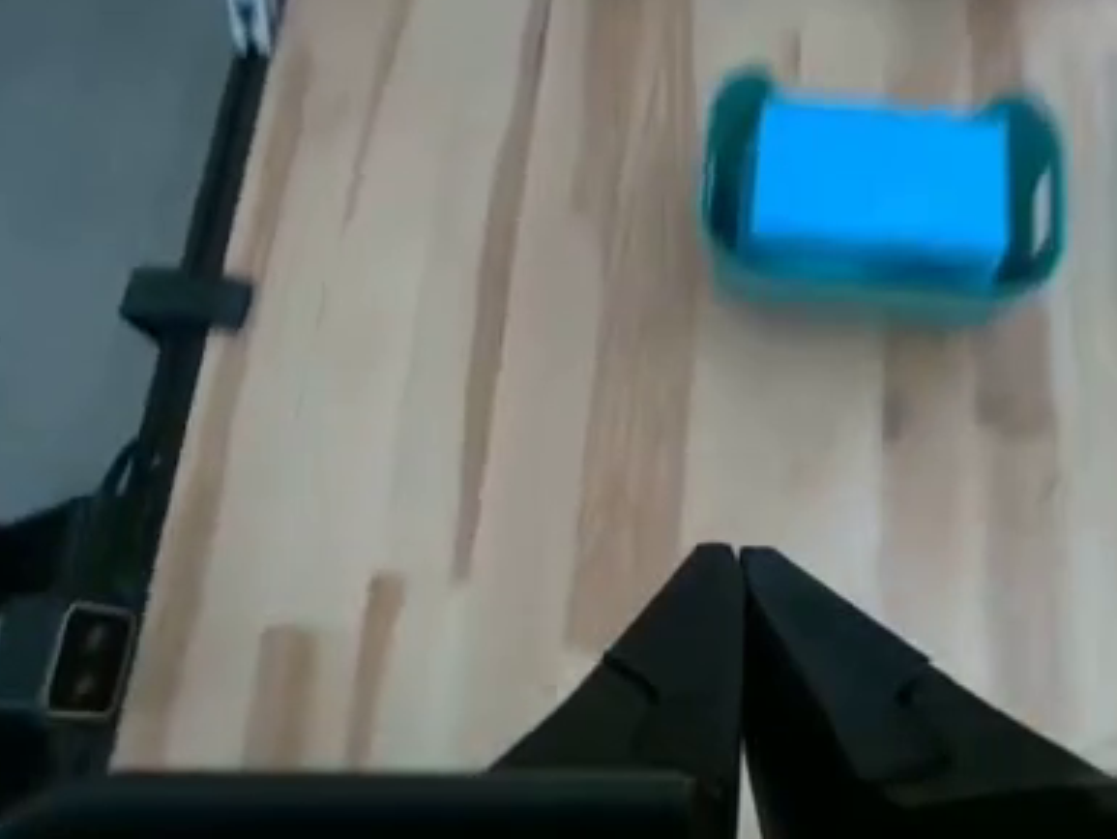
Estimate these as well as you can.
[INFO] sensor-to-small teal tray distance: 397 millimeters.
[INFO] the blue sponge range from camera: 388 millimeters.
[INFO] range the small teal tray at (892, 291) to the blue sponge at (877, 190): 42 millimeters.
[INFO] length (the blue sponge): 106 millimeters.
